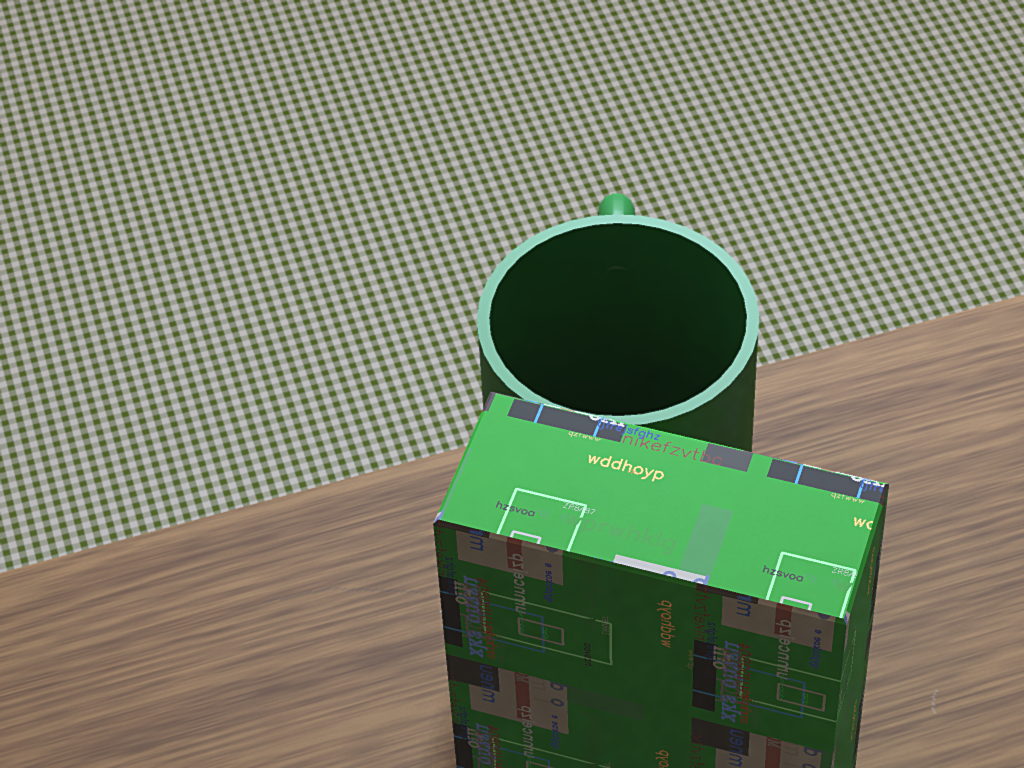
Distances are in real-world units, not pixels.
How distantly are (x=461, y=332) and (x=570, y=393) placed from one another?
0.971m

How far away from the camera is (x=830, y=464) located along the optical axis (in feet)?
2.464

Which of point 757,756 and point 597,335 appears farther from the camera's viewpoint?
point 597,335

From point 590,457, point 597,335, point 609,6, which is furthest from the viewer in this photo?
point 609,6

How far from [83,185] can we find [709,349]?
3.779 ft

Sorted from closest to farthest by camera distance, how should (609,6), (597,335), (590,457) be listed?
1. (590,457)
2. (597,335)
3. (609,6)

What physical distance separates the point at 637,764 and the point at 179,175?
49.60 inches

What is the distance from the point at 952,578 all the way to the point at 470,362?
3.152 ft

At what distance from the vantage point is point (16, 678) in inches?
28.11

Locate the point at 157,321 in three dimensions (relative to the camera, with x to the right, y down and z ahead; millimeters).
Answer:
(-228, -40, 1703)

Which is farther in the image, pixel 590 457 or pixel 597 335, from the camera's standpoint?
pixel 597 335

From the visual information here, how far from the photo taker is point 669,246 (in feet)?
2.207

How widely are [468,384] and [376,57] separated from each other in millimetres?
308

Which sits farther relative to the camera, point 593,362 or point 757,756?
point 593,362

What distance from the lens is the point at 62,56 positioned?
1.867 meters

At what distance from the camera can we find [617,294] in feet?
2.269

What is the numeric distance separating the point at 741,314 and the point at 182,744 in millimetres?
187

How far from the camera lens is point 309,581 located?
2.399 feet

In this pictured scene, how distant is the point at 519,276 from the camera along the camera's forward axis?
0.669 metres

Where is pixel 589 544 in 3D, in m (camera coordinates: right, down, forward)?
(0.015, 0.032, 0.524)

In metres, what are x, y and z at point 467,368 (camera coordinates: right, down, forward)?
(-0.028, -0.010, 1.668)

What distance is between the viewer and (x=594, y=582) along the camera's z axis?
0.526 m

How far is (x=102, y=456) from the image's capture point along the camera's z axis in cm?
163.3
